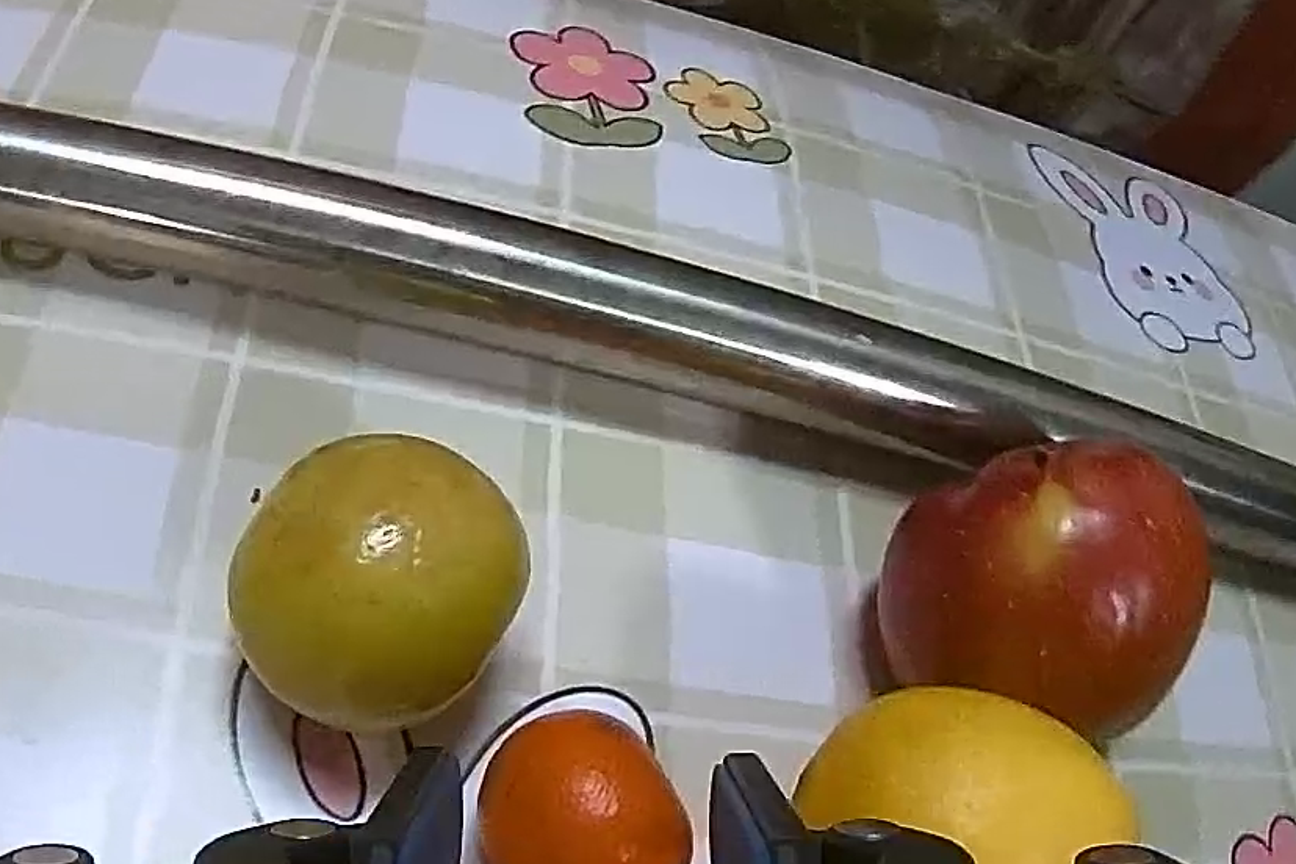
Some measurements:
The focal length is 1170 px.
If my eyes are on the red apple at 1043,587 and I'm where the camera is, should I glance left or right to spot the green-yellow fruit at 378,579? left
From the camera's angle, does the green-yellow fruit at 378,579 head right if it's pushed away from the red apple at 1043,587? no
